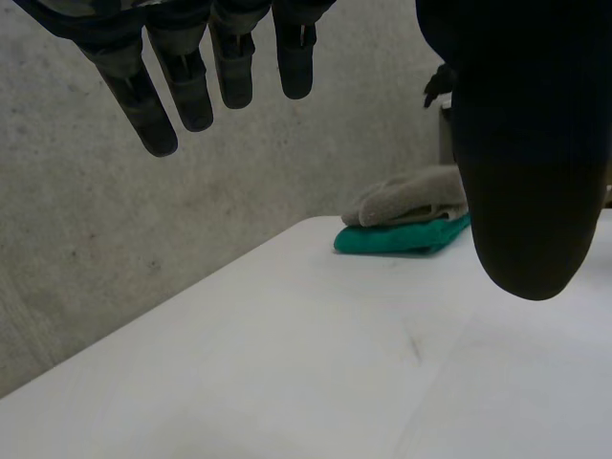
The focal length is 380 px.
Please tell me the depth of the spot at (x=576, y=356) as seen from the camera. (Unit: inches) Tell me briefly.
From where the picture was taken, the spot at (x=576, y=356) is about 13.1 in away.
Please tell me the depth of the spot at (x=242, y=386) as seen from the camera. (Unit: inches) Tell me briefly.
From where the picture was taken, the spot at (x=242, y=386) is about 16.3 in away.
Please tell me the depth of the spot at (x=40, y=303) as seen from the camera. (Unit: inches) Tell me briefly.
From where the picture was taken, the spot at (x=40, y=303) is about 22.7 in away.
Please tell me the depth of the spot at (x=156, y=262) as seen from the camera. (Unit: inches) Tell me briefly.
From where the picture was taken, the spot at (x=156, y=262) is about 28.1 in away.
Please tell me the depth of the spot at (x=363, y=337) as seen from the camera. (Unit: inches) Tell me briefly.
From where the picture was taken, the spot at (x=363, y=337) is about 17.5 in away.
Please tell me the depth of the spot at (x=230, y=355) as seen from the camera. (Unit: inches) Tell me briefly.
From where the picture was taken, the spot at (x=230, y=355) is about 18.9 in away.
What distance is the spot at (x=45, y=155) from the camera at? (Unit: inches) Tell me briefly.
The spot at (x=45, y=155) is at a depth of 22.8 in.
